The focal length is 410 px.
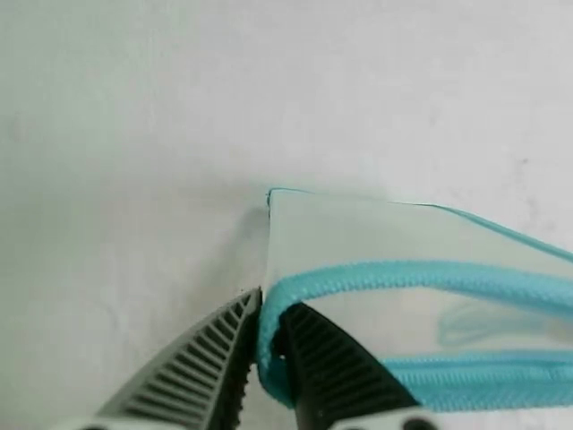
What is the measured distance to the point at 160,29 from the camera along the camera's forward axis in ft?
0.969

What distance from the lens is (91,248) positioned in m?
0.287

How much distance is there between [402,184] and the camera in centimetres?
30.9

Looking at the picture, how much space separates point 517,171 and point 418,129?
0.282ft

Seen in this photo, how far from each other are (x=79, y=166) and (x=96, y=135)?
0.024 m

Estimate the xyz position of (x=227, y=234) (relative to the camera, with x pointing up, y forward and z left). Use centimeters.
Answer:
(-1.8, 29.6, 3.6)

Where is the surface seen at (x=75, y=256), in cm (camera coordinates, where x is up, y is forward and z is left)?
(-3.3, 28.6, 14.1)

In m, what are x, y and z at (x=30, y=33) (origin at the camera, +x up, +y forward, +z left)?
(0.124, 0.287, 0.173)

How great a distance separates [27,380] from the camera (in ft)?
0.921

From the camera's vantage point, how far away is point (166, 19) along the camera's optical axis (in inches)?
11.66

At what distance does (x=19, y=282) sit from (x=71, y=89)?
139mm

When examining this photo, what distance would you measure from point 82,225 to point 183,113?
10.6 centimetres

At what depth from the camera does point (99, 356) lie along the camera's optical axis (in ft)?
0.936

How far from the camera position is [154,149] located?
0.293 m

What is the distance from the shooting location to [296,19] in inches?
12.01

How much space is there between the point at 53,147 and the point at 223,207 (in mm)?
125

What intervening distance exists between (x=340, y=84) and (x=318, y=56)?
0.087ft

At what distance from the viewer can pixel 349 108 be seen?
30.7 cm
